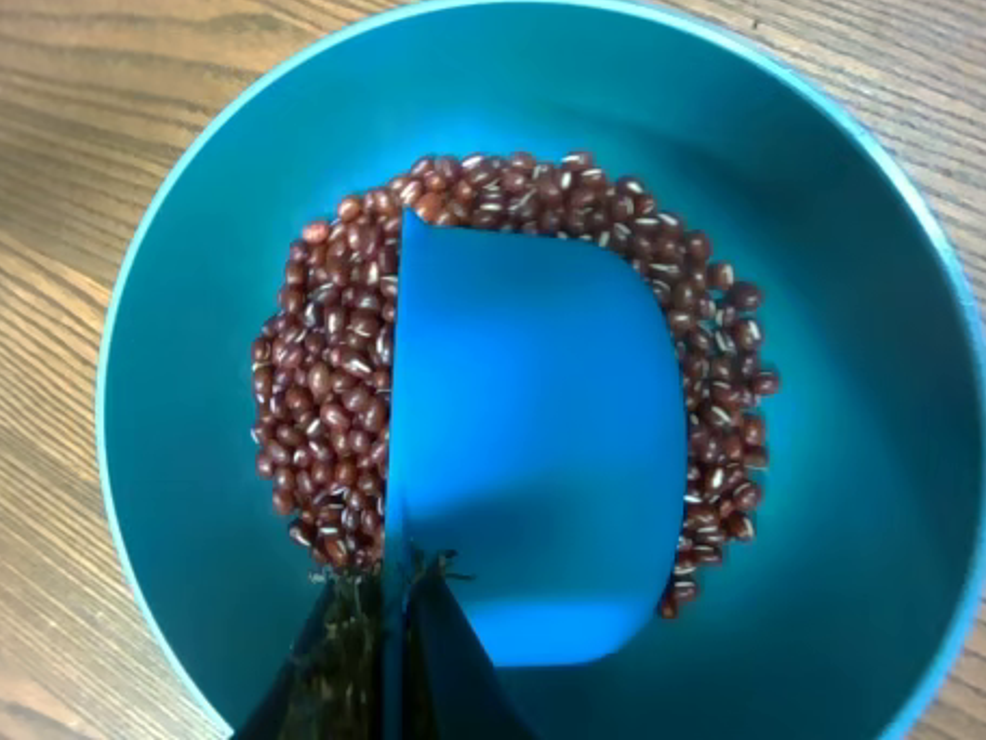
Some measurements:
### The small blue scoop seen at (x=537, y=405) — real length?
about 70 millimeters

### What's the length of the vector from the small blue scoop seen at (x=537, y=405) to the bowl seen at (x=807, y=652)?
about 88 millimeters

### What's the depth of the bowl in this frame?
about 139 millimeters

